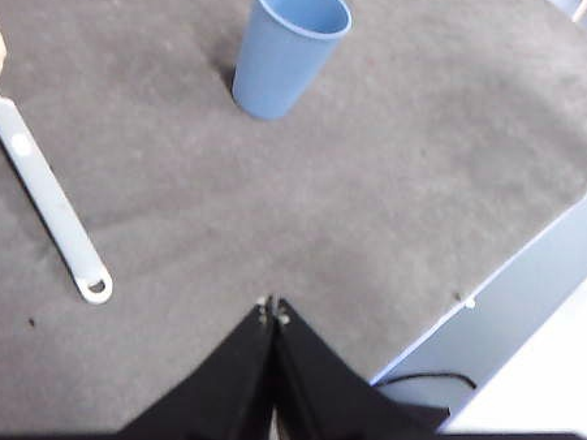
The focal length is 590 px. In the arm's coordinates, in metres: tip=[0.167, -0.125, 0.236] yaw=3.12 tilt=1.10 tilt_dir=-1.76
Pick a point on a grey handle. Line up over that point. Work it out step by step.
Grey handle: at (90, 276)
Where the gripper would land: below the picture
Gap right in the picture ≈ -0.048 m
Gap up in the picture ≈ 0.141 m
Picture right, in the arm's axes = (cos(yaw), sin(yaw)) = (cos(3.12), sin(3.12)) = (-1.000, 0.022)
Picture up, in the arm's axes = (-sin(yaw), cos(yaw)) = (-0.022, -1.000)
Move = gap right * picture right + gap up * picture up = -0.048 * (-1.000, 0.022) + 0.141 * (-0.022, -1.000) = (0.045, -0.142) m
Target = tip + move = (0.167, -0.125) + (0.045, -0.142) = (0.212, -0.267) m
Distance to move = sqrt(0.045^2 + (-0.142)^2) = 0.149 m
Lined up before the move (within 0.02 m)? 0.149 >= 0.02, so no
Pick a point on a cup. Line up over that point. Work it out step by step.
Cup: at (281, 56)
Where the gripper would land: below the picture
Gap right in the picture ≈ 0.060 m
Gap up in the picture ≈ 0.331 m
Picture right, in the arm's axes = (cos(yaw), sin(yaw)) = (cos(3.12), sin(3.12)) = (-1.000, 0.022)
Picture up, in the arm's axes = (-sin(yaw), cos(yaw)) = (-0.022, -1.000)
Move = gap right * picture right + gap up * picture up = 0.060 * (-1.000, 0.022) + 0.331 * (-0.022, -1.000) = (-0.067, -0.330) m
Target = tip + move = (0.167, -0.125) + (-0.067, -0.330) = (0.100, -0.455) m
Distance to move = sqrt((-0.067)^2 + (-0.330)^2) = 0.337 m
Lined up before the move (within 0.02 m)? 0.337 >= 0.02, so no
